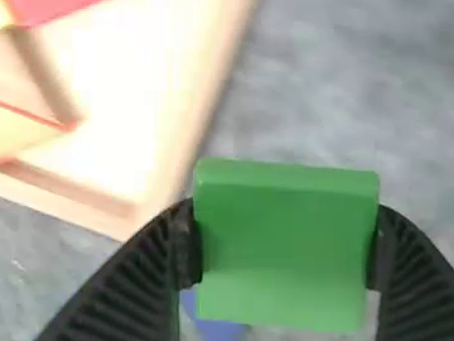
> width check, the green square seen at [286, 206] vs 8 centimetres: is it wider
nope
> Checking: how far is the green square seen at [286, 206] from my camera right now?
4.5 inches
